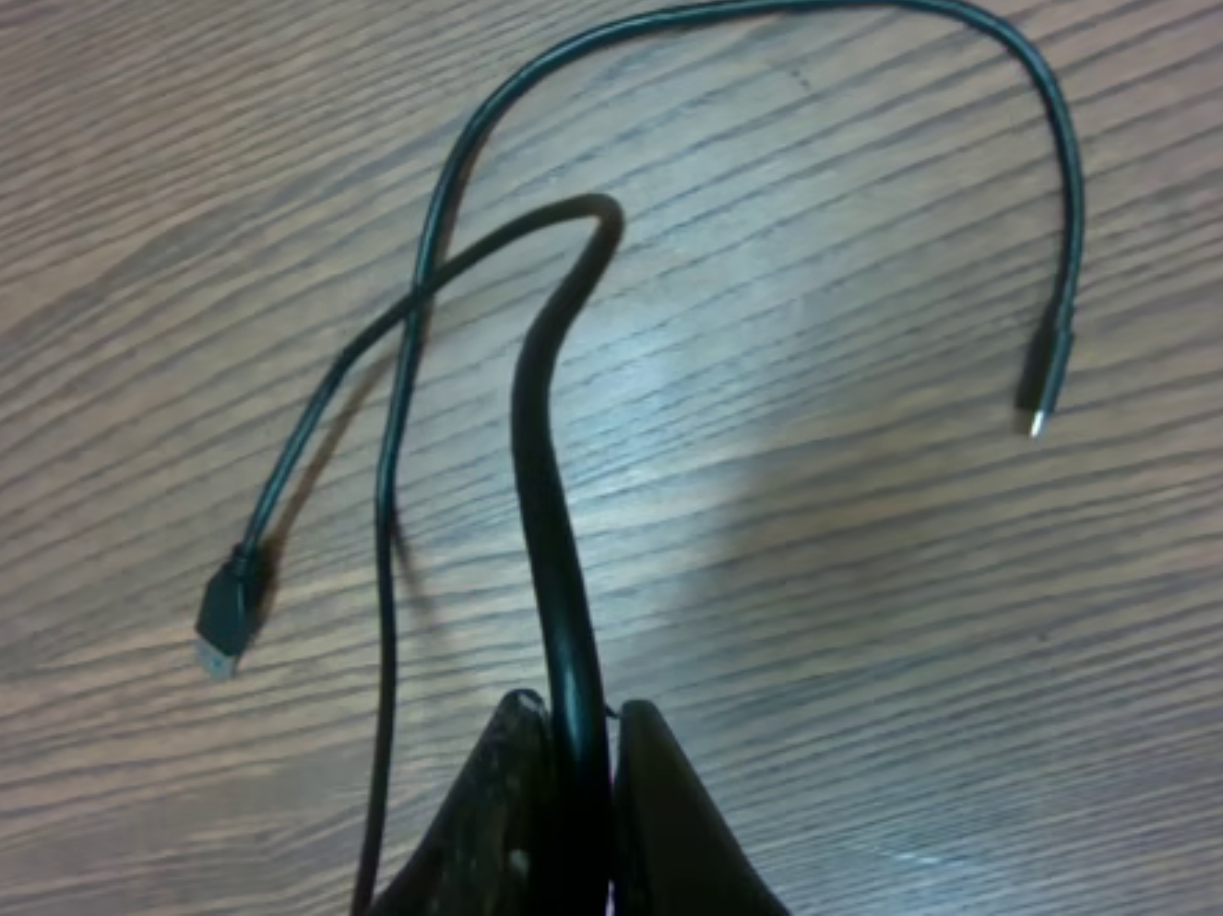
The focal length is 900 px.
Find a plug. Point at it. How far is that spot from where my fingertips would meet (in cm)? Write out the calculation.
Where the fingertips would meet: at (598, 743), depth ≈ 9.5 cm
Plug: at (231, 615), depth ≈ 28.1 cm
Forward = object depth − fingertip depth = 28.1 − 9.5 = 18.6 cm
Right of the fingertips ≈ -11.6 cm
Down from the fingertips ≈ 2.9 cm
Total distance = √(forward² + right² + down²) = √(18.6² + (-11.6)² + 2.9²) = 22.1 cm
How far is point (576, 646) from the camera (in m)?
0.10
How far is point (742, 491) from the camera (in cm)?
25.9
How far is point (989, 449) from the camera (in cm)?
24.8
